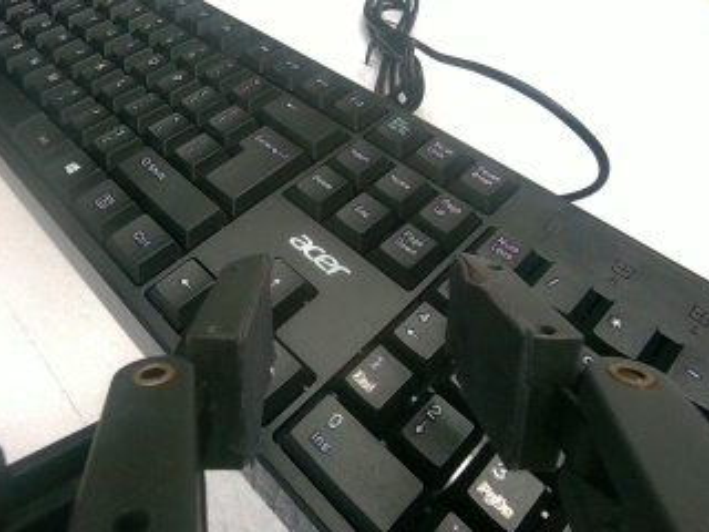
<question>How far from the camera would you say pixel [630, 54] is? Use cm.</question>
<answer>27.0 centimeters</answer>
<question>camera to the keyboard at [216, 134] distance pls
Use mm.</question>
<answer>180 millimeters</answer>
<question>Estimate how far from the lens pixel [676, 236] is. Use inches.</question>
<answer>7.5 inches</answer>
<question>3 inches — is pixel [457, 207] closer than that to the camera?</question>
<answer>no</answer>
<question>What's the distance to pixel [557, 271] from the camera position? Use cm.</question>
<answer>14.6 centimeters</answer>
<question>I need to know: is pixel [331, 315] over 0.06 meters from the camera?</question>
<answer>yes</answer>
